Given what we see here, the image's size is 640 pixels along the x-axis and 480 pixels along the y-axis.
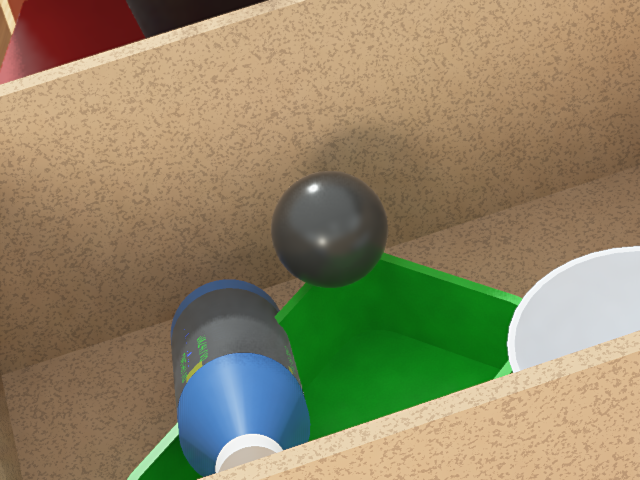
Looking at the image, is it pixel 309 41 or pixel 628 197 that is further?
pixel 628 197

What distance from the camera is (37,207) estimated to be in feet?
3.005

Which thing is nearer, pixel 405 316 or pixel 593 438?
pixel 593 438

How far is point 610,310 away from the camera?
848 mm

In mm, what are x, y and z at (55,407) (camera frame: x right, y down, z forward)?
(-137, 87, 948)

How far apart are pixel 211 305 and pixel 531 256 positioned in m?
0.186

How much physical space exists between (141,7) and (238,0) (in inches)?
2.45

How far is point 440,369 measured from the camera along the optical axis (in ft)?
2.994

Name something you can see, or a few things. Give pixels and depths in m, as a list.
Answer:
- ball [329,229]: 0.859 m

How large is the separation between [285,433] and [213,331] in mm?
87

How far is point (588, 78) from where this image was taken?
961 mm

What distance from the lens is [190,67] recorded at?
891mm

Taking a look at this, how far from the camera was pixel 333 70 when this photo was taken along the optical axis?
3.000 ft

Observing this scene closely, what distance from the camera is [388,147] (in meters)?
0.953

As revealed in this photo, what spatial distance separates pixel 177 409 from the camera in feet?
2.680

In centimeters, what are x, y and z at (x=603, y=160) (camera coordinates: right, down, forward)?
(15.4, -4.3, 99.8)

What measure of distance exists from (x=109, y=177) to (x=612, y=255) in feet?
0.832

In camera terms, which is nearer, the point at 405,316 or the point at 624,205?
the point at 405,316
